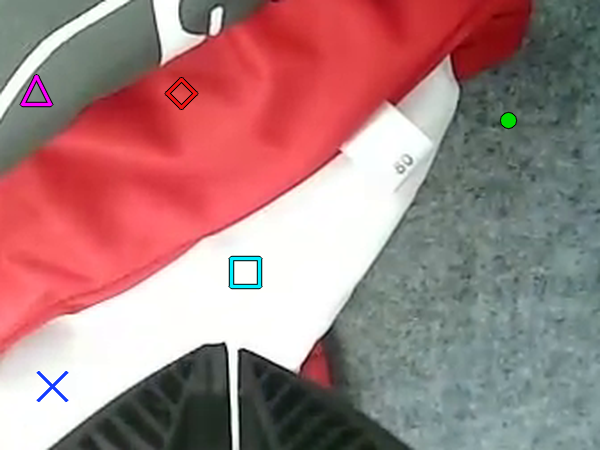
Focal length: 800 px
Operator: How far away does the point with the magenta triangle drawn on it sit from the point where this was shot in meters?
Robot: Around 0.161 m.
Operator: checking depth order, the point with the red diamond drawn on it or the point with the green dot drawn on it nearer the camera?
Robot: The point with the red diamond drawn on it, I think.
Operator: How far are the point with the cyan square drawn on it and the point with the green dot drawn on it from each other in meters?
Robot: My estimate is 0.087 m.
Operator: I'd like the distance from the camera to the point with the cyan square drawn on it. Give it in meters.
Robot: The depth is 0.190 m.
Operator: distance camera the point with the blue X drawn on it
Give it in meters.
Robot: It's 0.197 m away.
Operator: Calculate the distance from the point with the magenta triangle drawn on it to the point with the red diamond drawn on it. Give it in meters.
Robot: About 0.031 m, straight-line.
